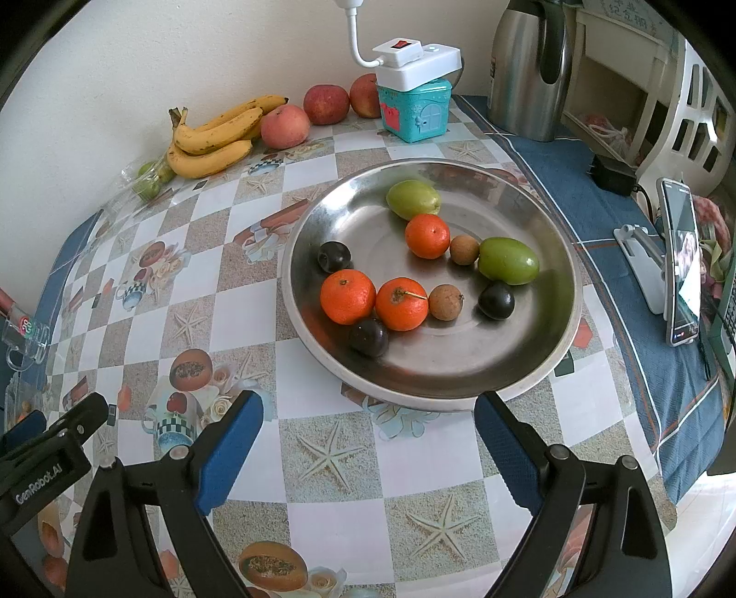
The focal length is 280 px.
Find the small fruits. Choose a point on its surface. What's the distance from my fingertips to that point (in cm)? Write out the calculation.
Where the fingertips would meet: pixel (368, 394), depth ≈ 12.9 cm
Small fruits: pixel (399, 304), depth ≈ 18.0 cm
Ahead = object depth − fingertip depth = 18.0 − 12.9 = 5.1 cm
Right of the fingertips ≈ 2.0 cm
Down from the fingertips ≈ -4.4 cm
Straight-line distance = √(ahead² + right² + down²) = √(5.1² + 2.0² + (-4.4)²) = 7.0 cm
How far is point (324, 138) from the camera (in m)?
0.345
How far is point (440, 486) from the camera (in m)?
0.152
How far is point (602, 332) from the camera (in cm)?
17.7
